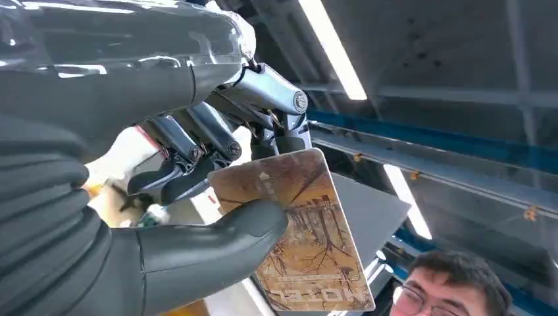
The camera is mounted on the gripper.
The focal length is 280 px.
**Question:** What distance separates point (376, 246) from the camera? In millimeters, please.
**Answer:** approximately 378 millimeters

